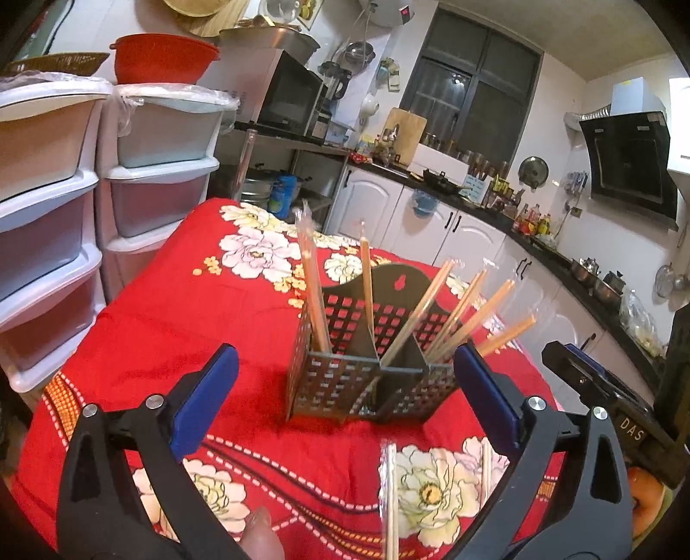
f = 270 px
Input: closer one? the dark perforated utensil holder at (367, 379) / the red flowered cloth at (194, 310)
A. the red flowered cloth
B. the dark perforated utensil holder
Output: B
Input: How much distance lies between the dark perforated utensil holder at (367, 379) and the red flowered cloth at (194, 310), point to point?
A. 43 in
B. 20 in
C. 5 in
D. 10 in
Output: D
Input: When you look at this picture and think about how far things are from the camera, which would you say is nearer, the spot at (442, 466) or the spot at (519, 119)?
A. the spot at (442, 466)
B. the spot at (519, 119)
Output: A
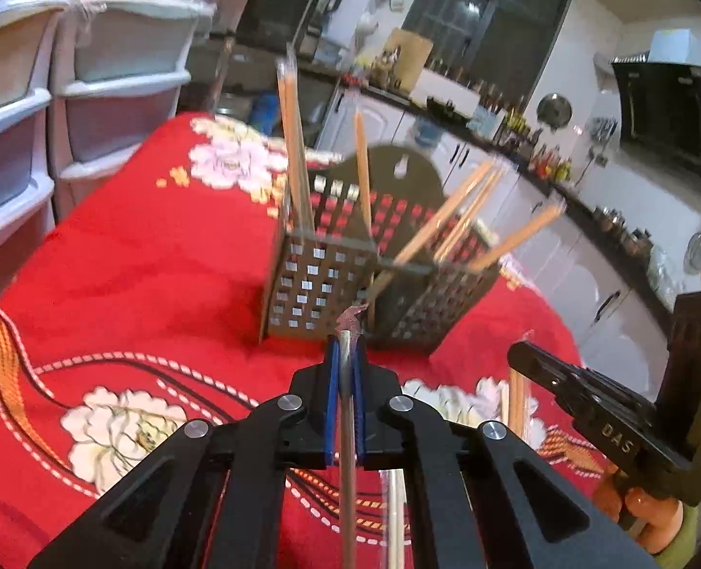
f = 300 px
Input: closer one? the grey perforated utensil holder at (325, 285) / the spot at (532, 127)
A. the spot at (532, 127)
B. the grey perforated utensil holder at (325, 285)
Output: B
Input: How much distance lies between the grey perforated utensil holder at (325, 285) and the red floral tablecloth at (141, 266), point to point?
A. 3 in
B. 2 in
C. 1 in
D. 7 in
Output: D
Input: When you look at this picture and think about how far things are from the camera, which would you say is nearer, the spot at (321, 344) or the spot at (149, 166)?
A. the spot at (321, 344)
B. the spot at (149, 166)
Output: A
